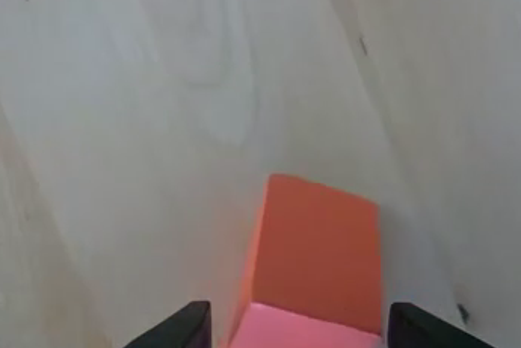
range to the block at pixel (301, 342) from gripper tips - 0.005 metres.
